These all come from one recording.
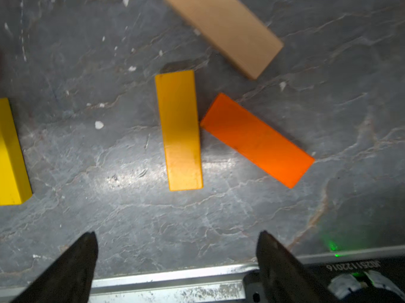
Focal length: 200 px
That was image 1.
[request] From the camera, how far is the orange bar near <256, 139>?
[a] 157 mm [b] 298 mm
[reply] a
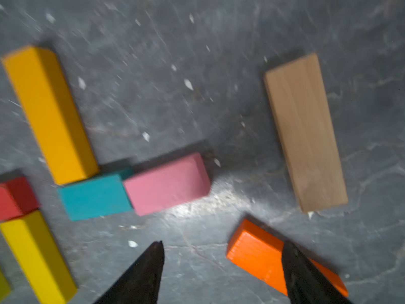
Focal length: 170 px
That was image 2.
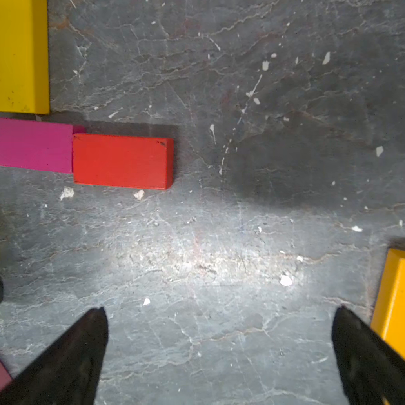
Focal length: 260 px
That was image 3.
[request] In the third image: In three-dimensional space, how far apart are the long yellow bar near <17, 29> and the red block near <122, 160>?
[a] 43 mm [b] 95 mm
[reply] b
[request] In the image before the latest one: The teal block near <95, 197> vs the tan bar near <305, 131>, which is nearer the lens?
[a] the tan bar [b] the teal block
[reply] a
